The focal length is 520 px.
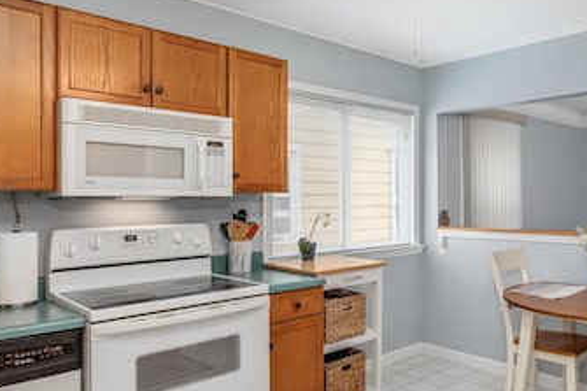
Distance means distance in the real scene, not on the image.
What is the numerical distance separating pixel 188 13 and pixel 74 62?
88 centimetres

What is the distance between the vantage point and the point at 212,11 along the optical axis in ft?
10.6

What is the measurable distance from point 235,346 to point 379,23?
2186mm

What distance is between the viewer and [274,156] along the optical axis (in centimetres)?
309

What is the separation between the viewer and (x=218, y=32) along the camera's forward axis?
324cm

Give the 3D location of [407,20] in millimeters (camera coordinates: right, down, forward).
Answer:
(741, -1125, 3237)

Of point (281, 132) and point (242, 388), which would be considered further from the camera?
point (281, 132)

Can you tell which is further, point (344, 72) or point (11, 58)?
point (344, 72)

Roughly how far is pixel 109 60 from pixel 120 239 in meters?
0.85

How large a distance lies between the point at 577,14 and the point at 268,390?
109 inches

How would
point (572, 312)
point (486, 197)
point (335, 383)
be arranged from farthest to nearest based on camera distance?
point (486, 197), point (335, 383), point (572, 312)

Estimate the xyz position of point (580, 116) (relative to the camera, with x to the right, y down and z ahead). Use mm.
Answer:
(3736, -1030, 6193)

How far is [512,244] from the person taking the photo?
3.69 metres

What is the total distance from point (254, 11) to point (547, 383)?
10.5 ft

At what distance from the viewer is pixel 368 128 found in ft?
13.5

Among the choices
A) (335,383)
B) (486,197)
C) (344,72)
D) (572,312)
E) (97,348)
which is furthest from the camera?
(486,197)

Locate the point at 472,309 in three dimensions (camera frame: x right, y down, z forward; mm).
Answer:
(1438, 913, 3956)

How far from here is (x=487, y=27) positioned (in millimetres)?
3237

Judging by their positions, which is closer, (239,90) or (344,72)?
(239,90)

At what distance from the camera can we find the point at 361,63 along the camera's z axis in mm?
3936

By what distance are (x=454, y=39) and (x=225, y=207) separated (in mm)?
1971

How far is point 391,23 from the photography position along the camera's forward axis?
3323mm

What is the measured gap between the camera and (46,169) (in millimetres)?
2419
